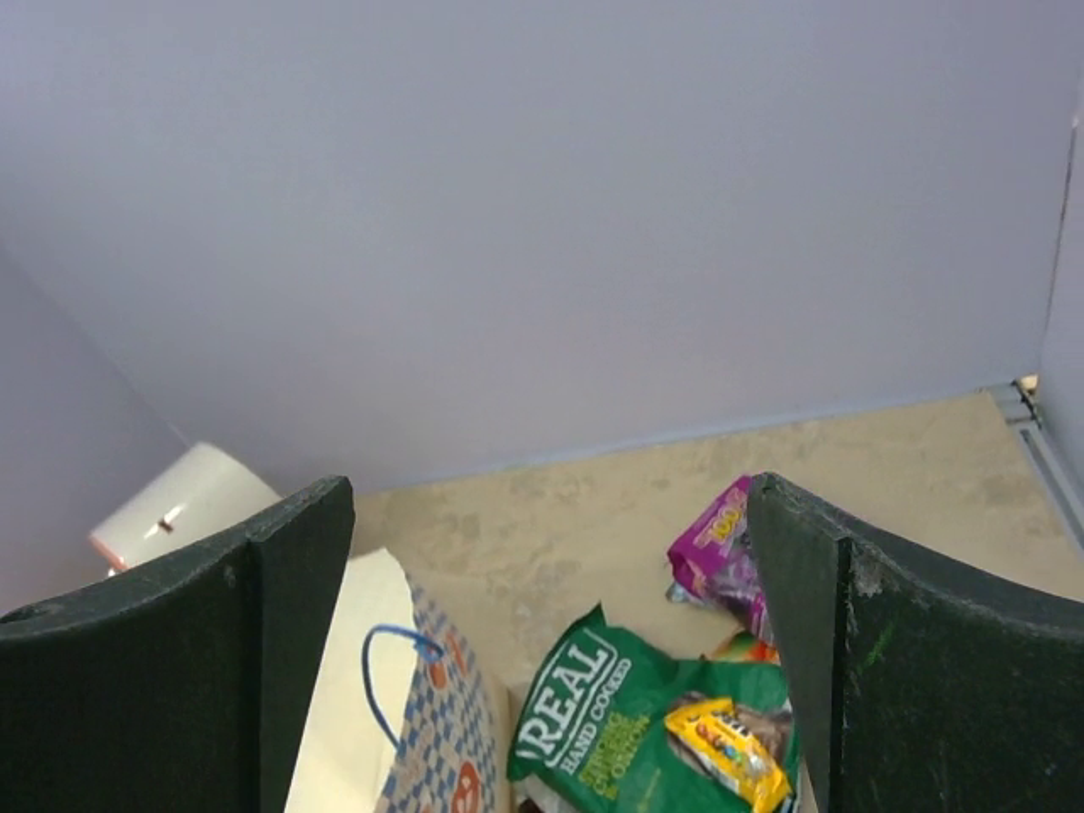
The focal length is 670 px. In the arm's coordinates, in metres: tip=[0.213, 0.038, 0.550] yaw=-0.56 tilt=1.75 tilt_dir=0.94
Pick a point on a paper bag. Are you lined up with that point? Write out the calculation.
Paper bag: at (442, 707)
Where the gripper would land if lowered vertically: below the image
Gap right in the image ≈ -0.194 m
Gap up in the image ≈ 0.119 m
Image right, in the arm's axes = (cos(yaw), sin(yaw)) = (cos(-0.56), sin(-0.56)) = (0.847, -0.531)
Image up, in the arm's axes = (-sin(yaw), cos(yaw)) = (0.531, 0.847)
Move = gap right × image right + gap up × image up = -0.194 × (0.847, -0.531) + 0.119 × (0.531, 0.847) = (-0.101, 0.204) m
Target = tip + move = (0.213, 0.038) + (-0.101, 0.204) = (0.112, 0.242) m
Length of the move = √((-0.101)² + 0.204²) = 0.228 m
Lined up (within 0.02 m)? 0.228 ≥ 0.02, so no
